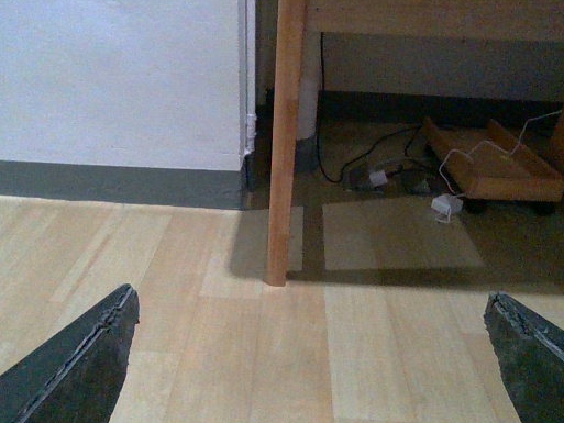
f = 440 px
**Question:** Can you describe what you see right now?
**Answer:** I see a pale wood floor with a wooden furniture leg standing on it, a white wall with a grey baseboard behind, cables and a low brown wooden object in the shadow at right, and my dark gripper fingers at the lower corners.

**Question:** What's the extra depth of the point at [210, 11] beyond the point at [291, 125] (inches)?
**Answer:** 6.0 inches farther.

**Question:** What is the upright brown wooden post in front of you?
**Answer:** It looks like the leg of a wooden desk or table.

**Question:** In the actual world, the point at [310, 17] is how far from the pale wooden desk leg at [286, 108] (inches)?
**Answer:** Somewhere around 5.7 inches.

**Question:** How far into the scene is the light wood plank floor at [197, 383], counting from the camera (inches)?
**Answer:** 27.4 inches.

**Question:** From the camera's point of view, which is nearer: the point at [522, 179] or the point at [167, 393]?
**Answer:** Pretty sure it's the point at [167, 393].

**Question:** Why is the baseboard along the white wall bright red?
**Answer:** It isn't red; it's dark grey.

